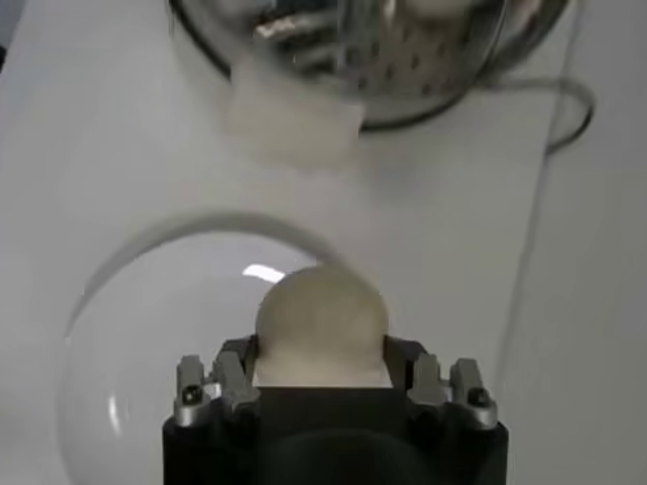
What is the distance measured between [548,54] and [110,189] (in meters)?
0.546

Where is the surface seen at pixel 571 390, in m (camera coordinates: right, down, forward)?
(0.226, 0.136, 0.404)

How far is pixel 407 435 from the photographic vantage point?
0.141 meters

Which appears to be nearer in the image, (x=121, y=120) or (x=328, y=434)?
(x=328, y=434)

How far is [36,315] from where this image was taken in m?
0.389

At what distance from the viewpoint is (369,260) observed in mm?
478

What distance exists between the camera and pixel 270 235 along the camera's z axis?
449 mm

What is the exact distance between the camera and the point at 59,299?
395 mm

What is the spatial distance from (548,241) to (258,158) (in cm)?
33.1

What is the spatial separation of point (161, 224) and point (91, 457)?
0.227 meters

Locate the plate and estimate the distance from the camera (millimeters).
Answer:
(139,381), 405 millimeters

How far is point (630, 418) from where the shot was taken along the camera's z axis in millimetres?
348

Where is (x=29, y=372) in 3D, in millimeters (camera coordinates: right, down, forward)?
(-276, 122, 386)

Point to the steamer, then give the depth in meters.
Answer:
(373, 53), 0.322 meters

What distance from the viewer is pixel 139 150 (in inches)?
16.42

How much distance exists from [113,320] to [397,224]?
0.308m

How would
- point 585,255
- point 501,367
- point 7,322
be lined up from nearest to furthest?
point 7,322
point 585,255
point 501,367

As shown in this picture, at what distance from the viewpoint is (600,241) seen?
0.424 m

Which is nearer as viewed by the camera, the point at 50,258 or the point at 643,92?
the point at 50,258
